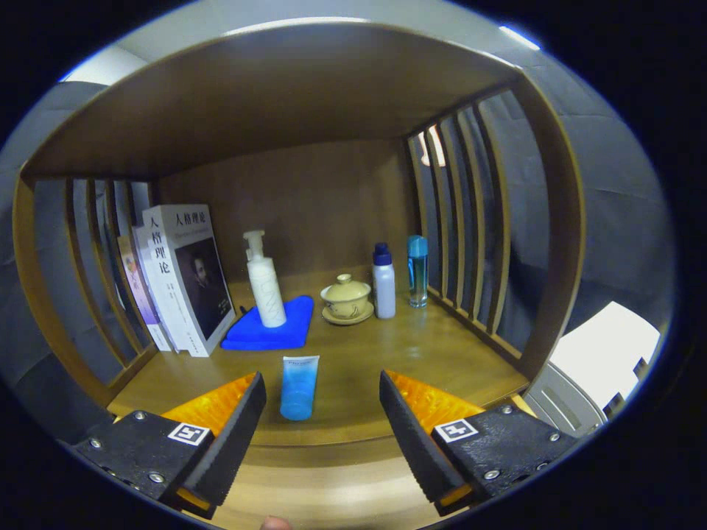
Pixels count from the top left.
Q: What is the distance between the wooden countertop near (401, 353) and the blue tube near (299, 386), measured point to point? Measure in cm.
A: 14.6 cm.
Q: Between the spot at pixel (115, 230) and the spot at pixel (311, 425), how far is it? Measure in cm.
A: 41.2 cm.
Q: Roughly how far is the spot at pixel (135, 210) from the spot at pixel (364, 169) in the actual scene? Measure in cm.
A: 44.3 cm.
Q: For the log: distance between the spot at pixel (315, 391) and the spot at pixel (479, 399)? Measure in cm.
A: 18.2 cm.
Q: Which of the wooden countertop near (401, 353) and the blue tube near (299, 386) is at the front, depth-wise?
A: The blue tube.
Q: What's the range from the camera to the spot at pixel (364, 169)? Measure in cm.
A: 43.5 cm.
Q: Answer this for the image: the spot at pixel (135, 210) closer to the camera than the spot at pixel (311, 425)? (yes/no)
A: No.
